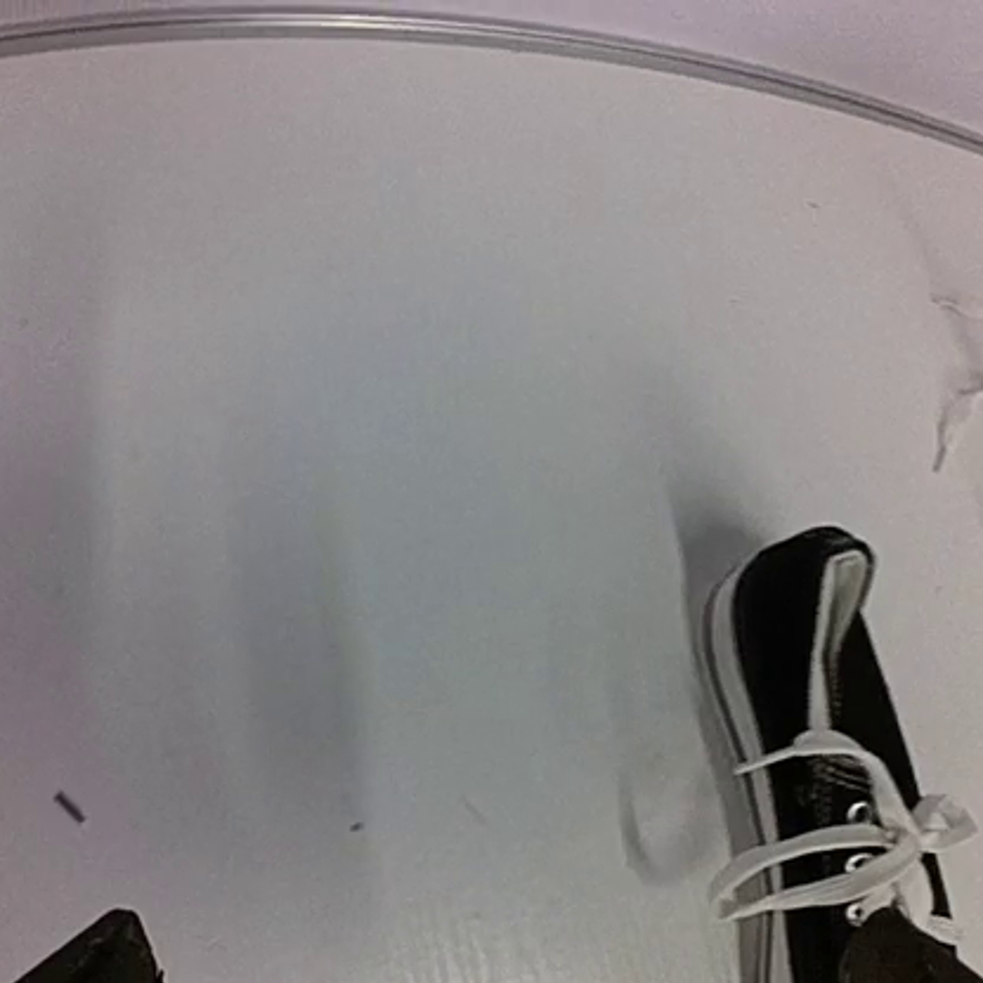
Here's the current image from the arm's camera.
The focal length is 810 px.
Please estimate how far the shoe located at x=847, y=828 lies ahead of the gripper tips along its pointing axis. Answer in inches. Reply in plain English. -> The axial distance from the jaws to the shoe located at x=847, y=828 is 4.2 inches.
Which way should I jog the tool to line it up with the shoe located at x=847, y=828, left or right? Reply in plain English. -> To reach the shoe located at x=847, y=828, the hand has to go right.
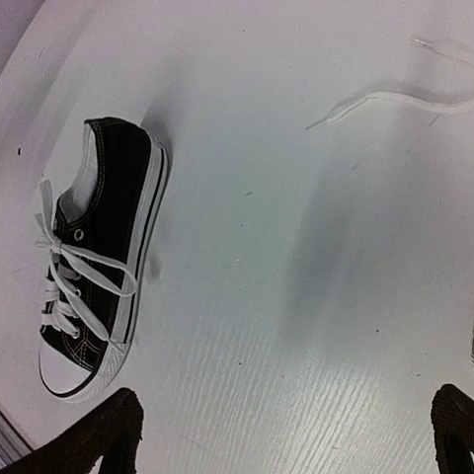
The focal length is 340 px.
Please estimate how far the shoe located at x=98, y=236 lies ahead of the gripper tips along its pointing axis. Answer in inches. Reply in plain English. -> The axial distance from the jaws to the shoe located at x=98, y=236 is 6.0 inches.
Which way should I jog the tool to line it up with the shoe located at x=98, y=236, left or right? Reply in plain English. -> To reach the shoe located at x=98, y=236, the hand has to go left.
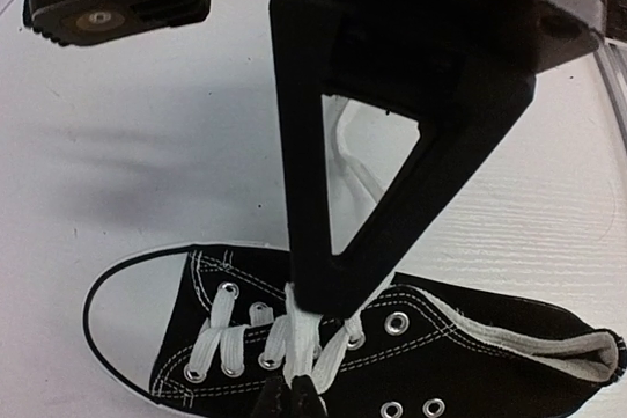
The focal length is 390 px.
Please estimate how far the shoe lies ahead of the gripper tips along its pointing axis. Answer in inches. Reply in plain English. -> The axial distance from the jaws to the shoe is 2.3 inches.
Which way should I jog the tool to line it up with the shoe, left or right? Reply in plain English. -> To reach the shoe, the hand has to go left.
